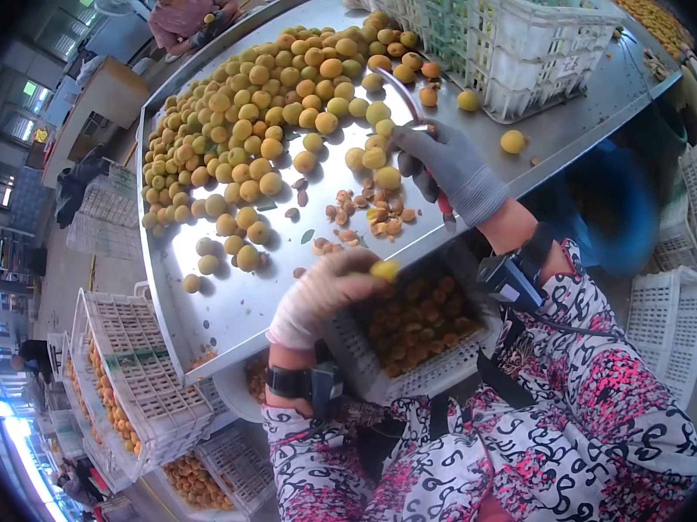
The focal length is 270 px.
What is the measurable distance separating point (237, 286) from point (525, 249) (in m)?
0.480

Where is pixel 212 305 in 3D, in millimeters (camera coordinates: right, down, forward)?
(-283, 91, 498)

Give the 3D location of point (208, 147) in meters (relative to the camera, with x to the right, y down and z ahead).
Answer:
(-0.326, -0.263, 0.516)

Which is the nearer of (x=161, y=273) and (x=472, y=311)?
(x=161, y=273)

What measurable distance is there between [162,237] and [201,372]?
14.10 inches

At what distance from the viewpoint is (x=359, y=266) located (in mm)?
306

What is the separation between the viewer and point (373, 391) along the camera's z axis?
55.3 centimetres

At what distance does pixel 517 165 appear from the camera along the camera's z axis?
0.379 metres

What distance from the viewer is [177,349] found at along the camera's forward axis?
0.463 meters

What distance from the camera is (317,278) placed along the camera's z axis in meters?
0.290

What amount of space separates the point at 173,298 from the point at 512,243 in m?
0.655

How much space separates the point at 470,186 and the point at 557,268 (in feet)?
0.404

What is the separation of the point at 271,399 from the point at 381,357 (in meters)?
0.497

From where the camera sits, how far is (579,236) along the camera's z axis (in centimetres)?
37.2

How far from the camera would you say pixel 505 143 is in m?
0.365

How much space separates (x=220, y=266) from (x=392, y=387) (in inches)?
19.97

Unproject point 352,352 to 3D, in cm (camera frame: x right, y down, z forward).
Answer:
(0.8, 21.0, 59.0)

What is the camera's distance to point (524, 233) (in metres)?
0.205

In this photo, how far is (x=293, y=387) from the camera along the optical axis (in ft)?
0.938
